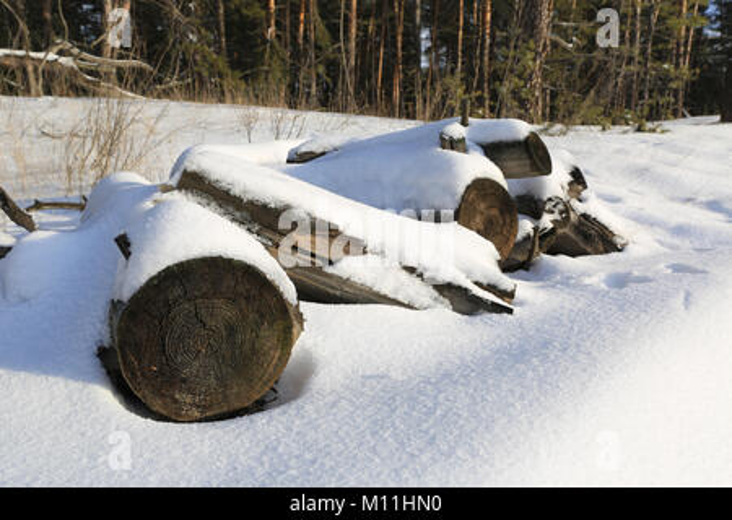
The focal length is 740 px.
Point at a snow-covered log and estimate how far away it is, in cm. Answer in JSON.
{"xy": [347, 238], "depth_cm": 196.9}
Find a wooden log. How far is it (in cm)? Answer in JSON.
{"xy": [311, 252], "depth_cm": 194.1}
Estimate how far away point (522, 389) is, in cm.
163.6
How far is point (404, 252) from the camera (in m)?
2.032
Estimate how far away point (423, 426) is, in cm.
154.3
